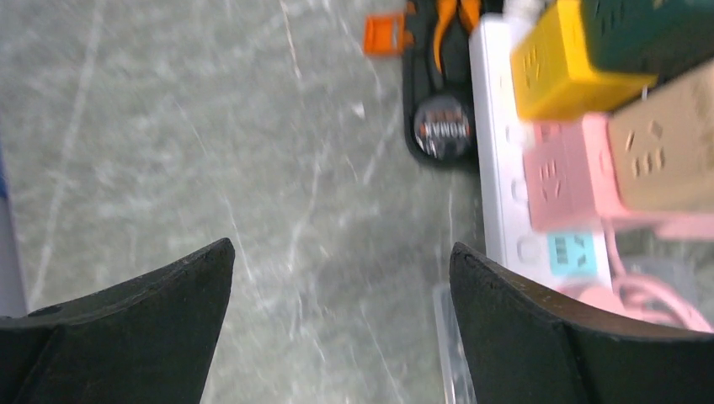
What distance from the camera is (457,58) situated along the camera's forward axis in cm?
32.3

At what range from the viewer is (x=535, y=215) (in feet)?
0.81

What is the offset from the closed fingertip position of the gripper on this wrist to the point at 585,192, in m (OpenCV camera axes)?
(0.135, -0.024, 0.053)

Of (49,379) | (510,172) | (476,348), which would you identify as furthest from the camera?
(510,172)

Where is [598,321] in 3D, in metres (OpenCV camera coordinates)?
(0.047, 0.023, 0.070)

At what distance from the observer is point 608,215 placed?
0.19 meters

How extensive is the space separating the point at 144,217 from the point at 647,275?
17.90 inches

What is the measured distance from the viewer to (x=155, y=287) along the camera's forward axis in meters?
0.09

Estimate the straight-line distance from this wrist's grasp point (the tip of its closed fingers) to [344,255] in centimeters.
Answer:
17.5

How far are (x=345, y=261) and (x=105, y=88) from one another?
0.28 m

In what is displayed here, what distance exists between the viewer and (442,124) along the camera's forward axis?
309 mm

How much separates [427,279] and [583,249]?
12.3 centimetres

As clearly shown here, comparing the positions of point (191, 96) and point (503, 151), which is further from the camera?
point (191, 96)

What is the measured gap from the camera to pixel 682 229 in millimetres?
268

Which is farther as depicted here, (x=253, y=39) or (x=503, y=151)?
(x=253, y=39)

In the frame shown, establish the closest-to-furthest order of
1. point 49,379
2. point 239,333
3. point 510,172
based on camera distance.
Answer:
point 49,379 → point 510,172 → point 239,333

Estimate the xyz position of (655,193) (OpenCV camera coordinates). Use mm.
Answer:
(149, -6, 178)

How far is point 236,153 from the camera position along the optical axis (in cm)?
33.2

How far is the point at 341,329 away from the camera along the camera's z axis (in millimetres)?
314

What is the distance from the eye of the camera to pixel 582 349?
6.1 cm

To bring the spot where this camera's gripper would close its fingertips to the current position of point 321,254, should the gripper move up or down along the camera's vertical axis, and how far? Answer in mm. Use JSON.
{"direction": "down", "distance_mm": 27}

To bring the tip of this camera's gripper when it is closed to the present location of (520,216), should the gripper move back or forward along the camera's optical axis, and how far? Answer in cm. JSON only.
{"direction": "forward", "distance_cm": 10.4}

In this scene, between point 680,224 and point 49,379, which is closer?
point 49,379

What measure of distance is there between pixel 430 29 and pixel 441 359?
0.29 m

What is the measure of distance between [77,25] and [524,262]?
17.55 inches

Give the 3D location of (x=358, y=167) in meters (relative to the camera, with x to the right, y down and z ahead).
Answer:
(0.002, -0.033, 0.332)

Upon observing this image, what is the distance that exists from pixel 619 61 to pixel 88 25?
1.431 feet
